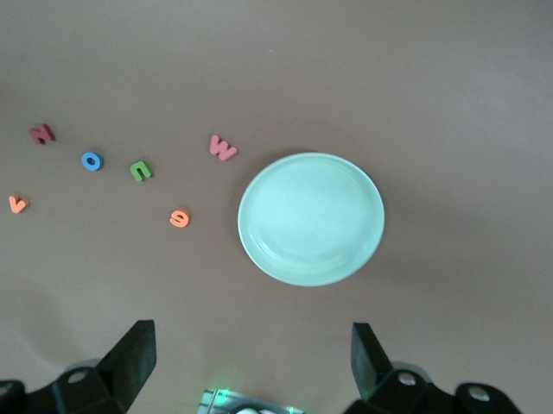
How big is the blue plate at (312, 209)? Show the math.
Physical size ≈ 19.8 cm
Opposite edges: (238, 219), (384, 219)
Apparent size = 384 − 238 = 146 px
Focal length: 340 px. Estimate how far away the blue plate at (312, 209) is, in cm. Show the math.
Distance from the camera = focal length × physical size ÷ apparent size = 340 × 19.8 ÷ 146 = 46.1 cm
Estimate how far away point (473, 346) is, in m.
0.558
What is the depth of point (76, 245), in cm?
51.0
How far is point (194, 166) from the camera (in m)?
0.456
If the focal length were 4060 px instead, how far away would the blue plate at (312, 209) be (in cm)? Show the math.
Distance from the camera = focal length × physical size ÷ apparent size = 4060 × 19.8 ÷ 146 = 550.6 cm
